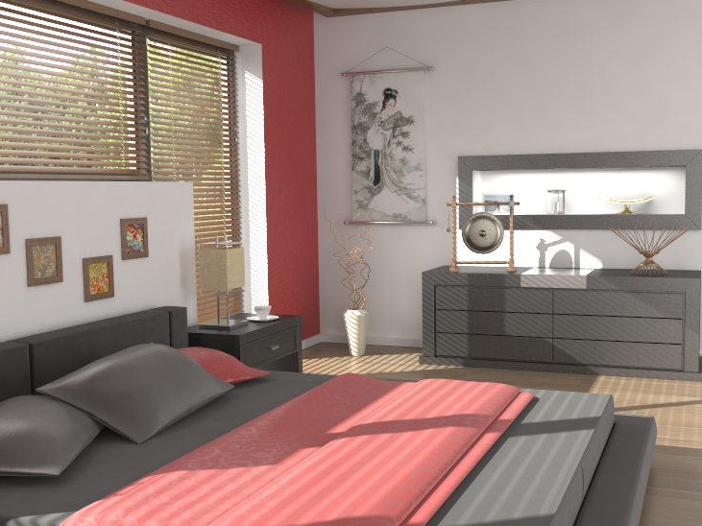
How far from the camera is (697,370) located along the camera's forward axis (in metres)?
4.92

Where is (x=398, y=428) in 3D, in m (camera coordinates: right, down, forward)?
(0.15, 0.54, 2.79)

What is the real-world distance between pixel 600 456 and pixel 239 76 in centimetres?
363

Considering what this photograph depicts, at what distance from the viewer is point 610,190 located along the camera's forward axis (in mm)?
5801

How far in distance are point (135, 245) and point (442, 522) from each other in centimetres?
259

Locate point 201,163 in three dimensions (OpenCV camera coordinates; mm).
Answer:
(-916, -609, 5253)

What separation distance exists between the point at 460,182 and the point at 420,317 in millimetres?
1015

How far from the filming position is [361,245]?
6.29 m

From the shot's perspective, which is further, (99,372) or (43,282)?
(43,282)

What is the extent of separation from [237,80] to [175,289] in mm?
1758

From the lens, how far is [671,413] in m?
4.23

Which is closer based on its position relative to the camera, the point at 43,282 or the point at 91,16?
the point at 43,282

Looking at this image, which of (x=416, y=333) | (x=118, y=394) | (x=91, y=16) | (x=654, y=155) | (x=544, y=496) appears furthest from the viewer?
(x=416, y=333)

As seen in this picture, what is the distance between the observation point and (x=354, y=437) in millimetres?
2704

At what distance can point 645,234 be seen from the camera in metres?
5.36

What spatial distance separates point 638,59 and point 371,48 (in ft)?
6.10

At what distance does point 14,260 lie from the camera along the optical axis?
11.6 ft

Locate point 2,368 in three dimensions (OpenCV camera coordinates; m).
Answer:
(-1.30, 0.39, 3.23)

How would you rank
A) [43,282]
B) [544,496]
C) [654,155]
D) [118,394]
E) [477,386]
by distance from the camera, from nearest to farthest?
[544,496] → [118,394] → [477,386] → [43,282] → [654,155]

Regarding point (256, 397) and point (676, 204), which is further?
point (676, 204)

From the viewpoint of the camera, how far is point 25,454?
2520 mm

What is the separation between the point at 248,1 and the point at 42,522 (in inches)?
156

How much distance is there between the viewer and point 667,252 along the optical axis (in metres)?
5.45
